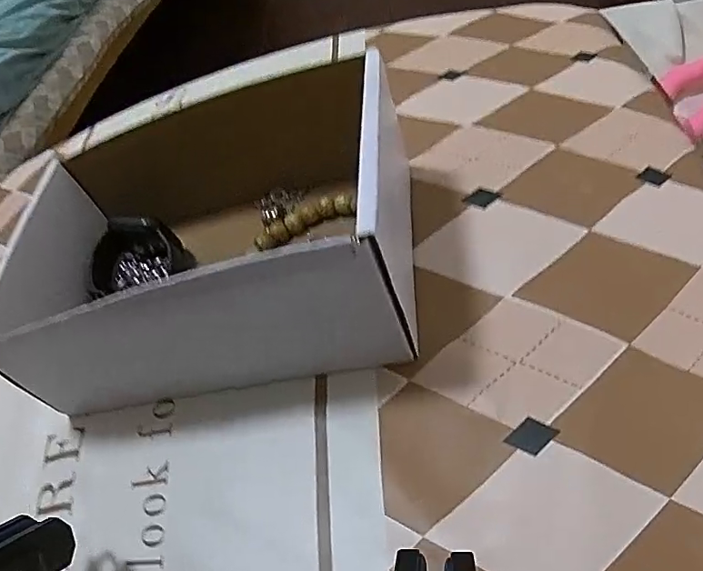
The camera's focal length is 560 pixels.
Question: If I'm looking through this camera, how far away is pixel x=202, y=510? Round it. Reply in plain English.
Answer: Relative to the camera, pixel x=202, y=510 sits at a depth of 20 cm.

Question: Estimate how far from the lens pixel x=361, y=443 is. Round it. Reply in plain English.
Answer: Seen from the camera, pixel x=361, y=443 lies at a depth of 20 cm.

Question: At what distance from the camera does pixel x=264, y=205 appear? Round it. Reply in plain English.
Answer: The camera sees pixel x=264, y=205 at a depth of 29 cm.

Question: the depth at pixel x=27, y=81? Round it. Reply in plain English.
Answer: Pixel x=27, y=81 sits 65 cm from the camera.

